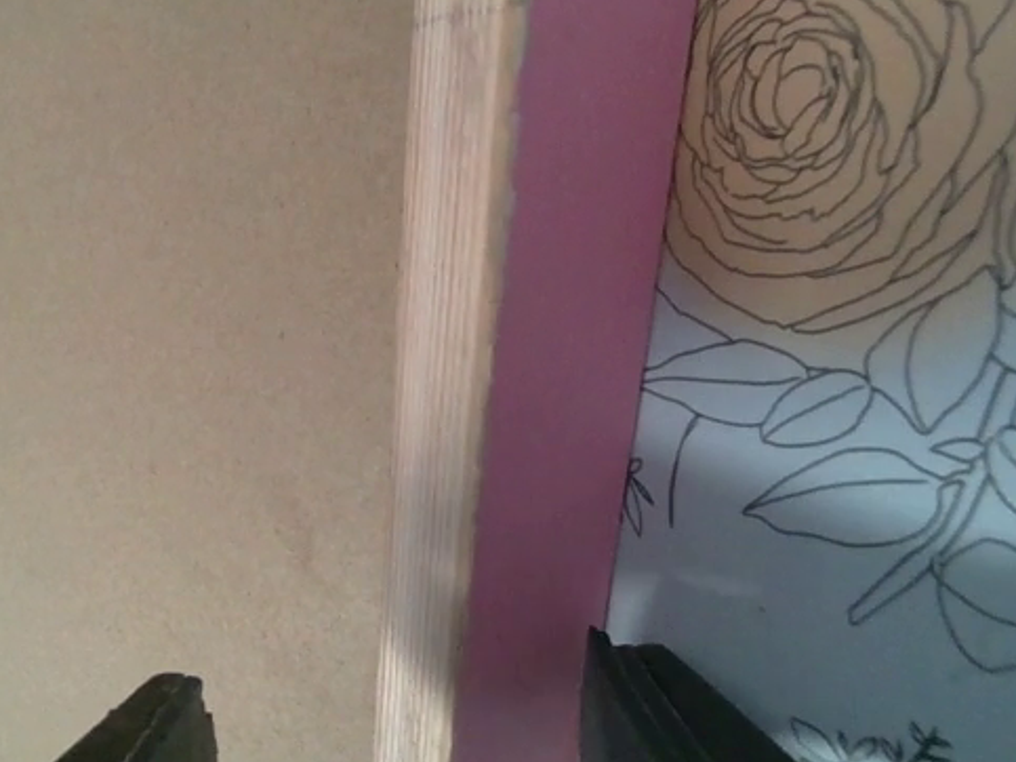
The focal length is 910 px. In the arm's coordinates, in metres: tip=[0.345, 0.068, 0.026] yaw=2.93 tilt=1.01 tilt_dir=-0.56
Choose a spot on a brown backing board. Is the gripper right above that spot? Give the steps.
Brown backing board: pixel (78, 78)
Where the gripper would land: (421, 716)
Gap right in the image ≈ -0.084 m
Gap up in the image ≈ 0.079 m
Image right, in the arm's axes = (cos(yaw), sin(yaw)) = (cos(2.93), sin(2.93)) = (-0.978, 0.210)
Image up, in the arm's axes = (-sin(yaw), cos(yaw)) = (-0.210, -0.978)
Move = gap right × image right + gap up × image up = -0.084 × (-0.978, 0.210) + 0.079 × (-0.210, -0.978) = (0.066, -0.095) m
Target = tip + move = (0.345, 0.068) + (0.066, -0.095) = (0.411, -0.027) m
Length of the move = √(0.066² + (-0.095)²) = 0.116 m
Lined up (within 0.02 m)? 0.116 ≥ 0.02, so no
